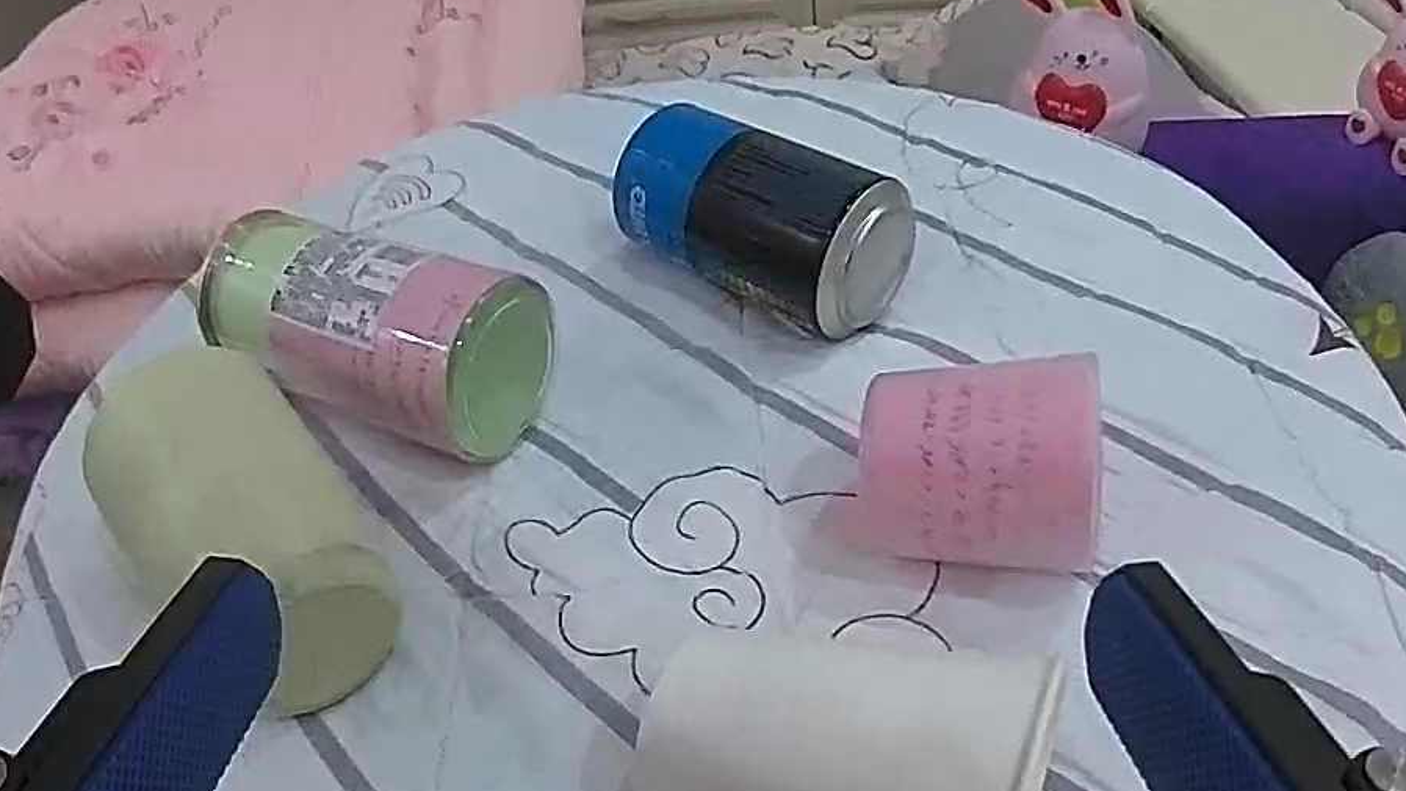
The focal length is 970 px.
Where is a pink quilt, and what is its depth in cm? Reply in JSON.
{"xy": [187, 102], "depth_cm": 102.7}
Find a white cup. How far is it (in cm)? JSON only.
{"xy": [872, 774], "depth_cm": 17.2}
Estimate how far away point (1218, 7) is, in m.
1.226
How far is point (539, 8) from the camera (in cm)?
135.5
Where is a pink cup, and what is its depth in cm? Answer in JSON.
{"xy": [977, 464], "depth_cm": 24.9}
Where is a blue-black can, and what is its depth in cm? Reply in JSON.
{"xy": [794, 231], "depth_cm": 34.4}
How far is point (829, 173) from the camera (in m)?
0.353
